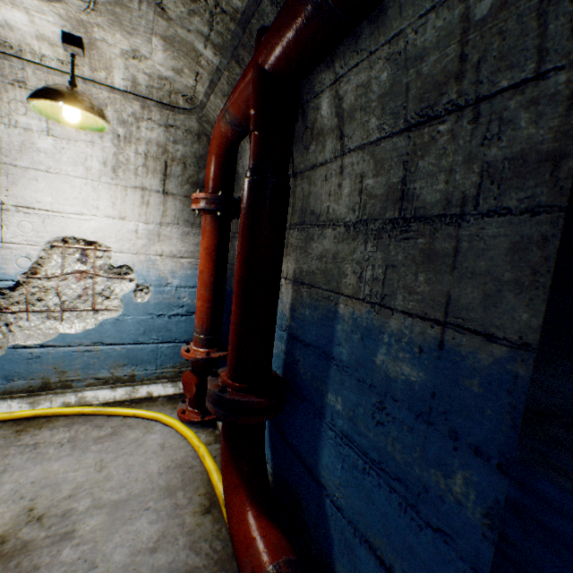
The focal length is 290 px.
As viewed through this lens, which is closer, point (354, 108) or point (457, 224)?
point (457, 224)

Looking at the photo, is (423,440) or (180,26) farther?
(180,26)

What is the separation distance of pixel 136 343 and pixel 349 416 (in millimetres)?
2672

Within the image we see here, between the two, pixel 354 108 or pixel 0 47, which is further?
pixel 0 47

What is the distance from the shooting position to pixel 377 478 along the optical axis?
3.74 ft

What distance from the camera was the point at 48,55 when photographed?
209 cm

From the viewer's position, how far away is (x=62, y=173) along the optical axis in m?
2.63

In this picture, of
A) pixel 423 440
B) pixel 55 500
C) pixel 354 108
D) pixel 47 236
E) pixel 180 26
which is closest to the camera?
pixel 423 440

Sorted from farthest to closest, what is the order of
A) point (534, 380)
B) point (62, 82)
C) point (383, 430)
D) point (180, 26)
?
point (62, 82) > point (180, 26) > point (383, 430) > point (534, 380)

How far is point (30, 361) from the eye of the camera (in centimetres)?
274

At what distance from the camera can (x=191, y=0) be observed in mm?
1542

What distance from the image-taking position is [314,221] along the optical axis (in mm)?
1624

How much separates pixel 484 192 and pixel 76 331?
345 centimetres

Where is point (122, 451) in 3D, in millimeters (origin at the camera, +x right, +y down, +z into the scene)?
(-1364, 1372, 2379)

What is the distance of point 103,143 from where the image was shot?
2664mm

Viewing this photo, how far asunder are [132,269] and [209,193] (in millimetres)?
1213

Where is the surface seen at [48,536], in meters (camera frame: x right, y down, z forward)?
(-1.38, 1.45, 1.66)

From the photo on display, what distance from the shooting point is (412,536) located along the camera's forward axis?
993 mm

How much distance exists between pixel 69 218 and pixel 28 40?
1317 mm

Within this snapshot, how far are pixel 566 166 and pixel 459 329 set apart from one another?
48 centimetres

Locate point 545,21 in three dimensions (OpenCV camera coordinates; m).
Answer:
(0.63, -0.64, 0.69)

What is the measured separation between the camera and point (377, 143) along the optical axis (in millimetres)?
1197

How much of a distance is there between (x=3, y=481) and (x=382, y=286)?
112 inches
